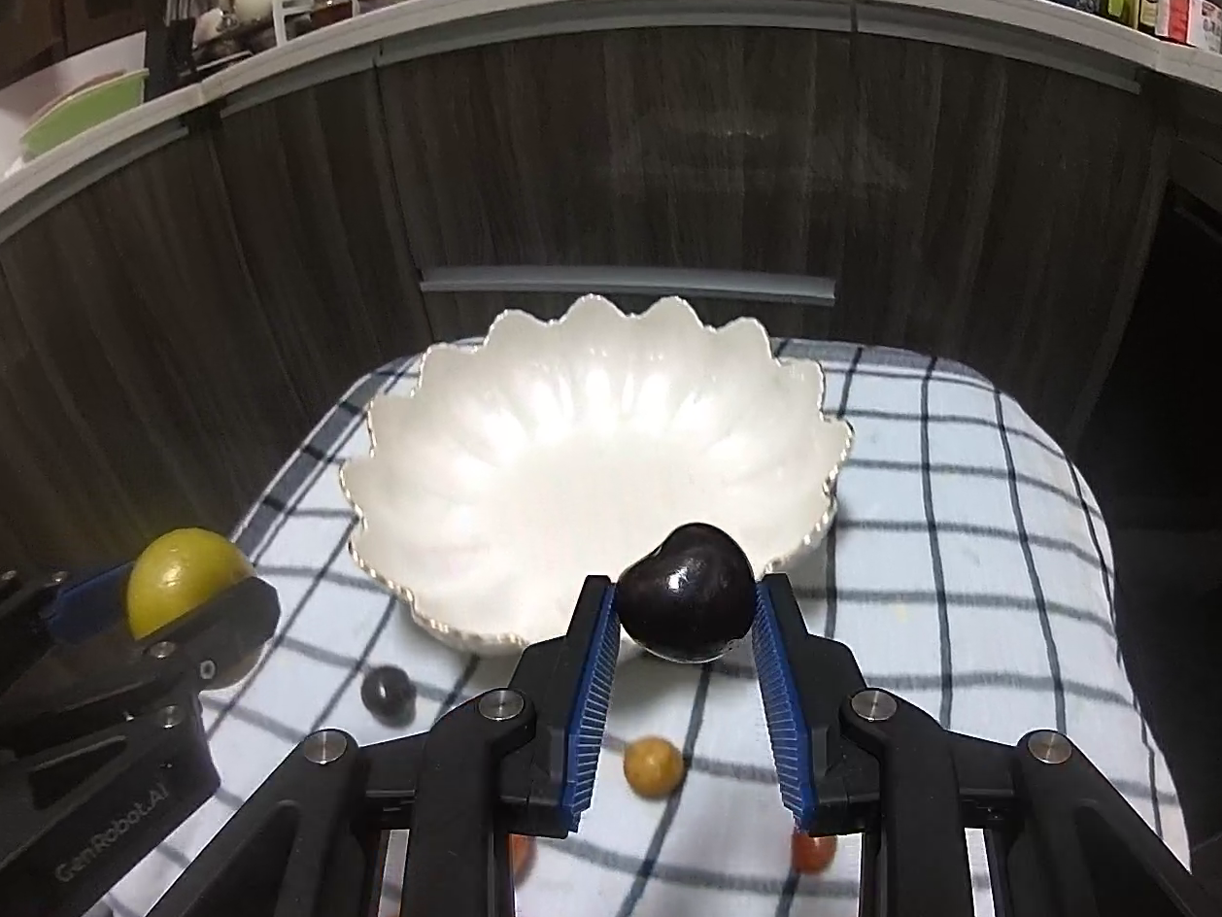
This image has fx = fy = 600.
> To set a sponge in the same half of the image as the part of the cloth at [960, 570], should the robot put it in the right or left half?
Right
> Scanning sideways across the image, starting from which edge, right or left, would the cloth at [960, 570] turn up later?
Left
